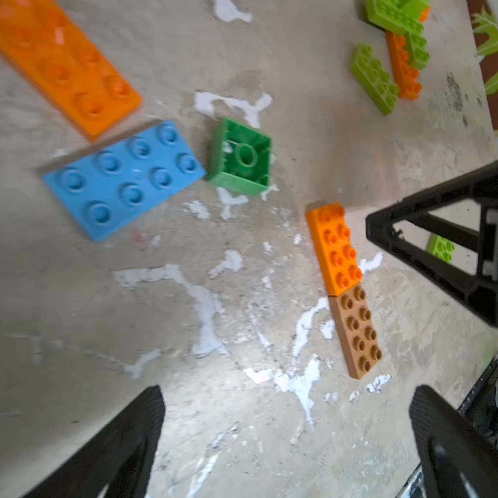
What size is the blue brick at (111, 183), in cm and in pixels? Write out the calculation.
Actual size ≈ 6.3 cm
Opposite edges: (69, 210), (183, 138)
Apparent size = √((183 − 69)² + (210 − 138)²) = 135 px
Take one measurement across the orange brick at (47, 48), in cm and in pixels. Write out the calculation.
Actual size ≈ 3.2 cm
Opposite edges: (23, 74), (72, 23)
Apparent size = √((72 − 23)² + (74 − 23)²) = 71 px
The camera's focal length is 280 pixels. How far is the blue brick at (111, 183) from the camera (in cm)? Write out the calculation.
Distance = focal length × actual size ÷ apparent size = 280 × 6.3 ÷ 135 = 13.1 cm
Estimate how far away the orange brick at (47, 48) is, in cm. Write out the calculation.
Distance = focal length × actual size ÷ apparent size = 280 × 3.2 ÷ 71 = 12.6 cm
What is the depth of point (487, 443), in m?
0.07
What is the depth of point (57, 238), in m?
0.12
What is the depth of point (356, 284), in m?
0.22
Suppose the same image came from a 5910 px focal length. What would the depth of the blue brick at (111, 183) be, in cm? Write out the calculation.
Distance = focal length × actual size ÷ apparent size = 5910 × 6.3 ÷ 135 = 275.8 cm
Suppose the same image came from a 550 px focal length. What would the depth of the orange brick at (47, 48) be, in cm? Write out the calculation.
Distance = focal length × actual size ÷ apparent size = 550 × 3.2 ÷ 71 = 24.8 cm
